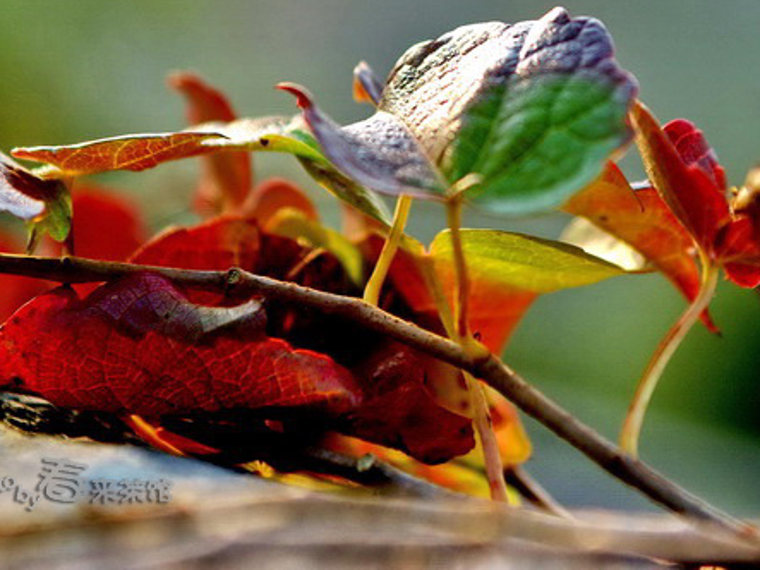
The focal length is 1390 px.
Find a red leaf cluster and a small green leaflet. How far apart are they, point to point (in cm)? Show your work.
Red leaf cluster: pixel (717, 217), depth: about 17.5 cm
Small green leaflet: pixel (491, 115), depth: about 16.0 cm
Offset in the image plane: about 3.2 cm
Depth offset = 17.5 - 16.0 = 1.5 cm
Distance = sqrt(offset in the image plane^2 + depth offset^2) = sqrt(3.2^2 + 1.5^2) = 3.5 cm
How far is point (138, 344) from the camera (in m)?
0.161
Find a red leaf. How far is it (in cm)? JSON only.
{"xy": [156, 354], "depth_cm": 16.1}
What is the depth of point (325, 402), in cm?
16.1
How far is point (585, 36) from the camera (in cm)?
16.2
